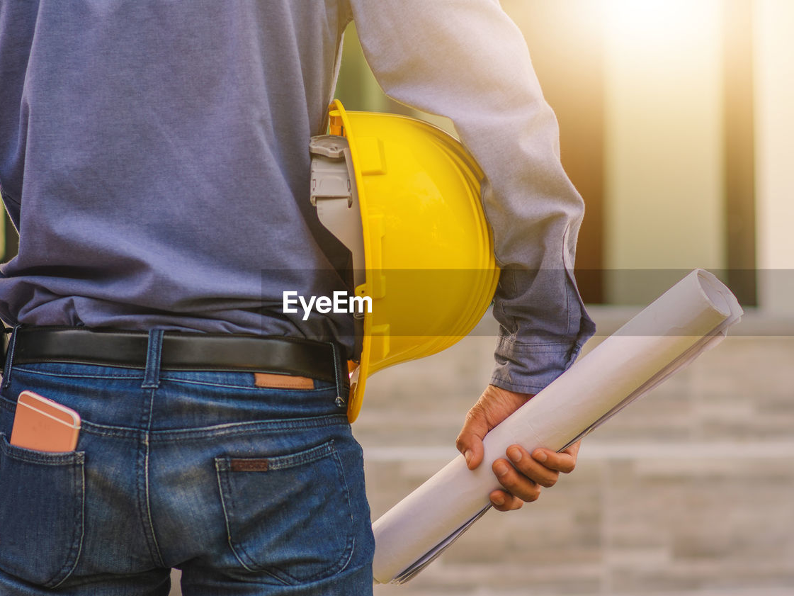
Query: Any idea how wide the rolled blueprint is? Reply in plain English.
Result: Maybe 6.1 cm.
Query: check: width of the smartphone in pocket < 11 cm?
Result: yep
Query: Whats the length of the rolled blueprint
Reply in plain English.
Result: It's 46.6 cm long.
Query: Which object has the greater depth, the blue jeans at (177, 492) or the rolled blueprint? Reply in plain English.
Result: The rolled blueprint.
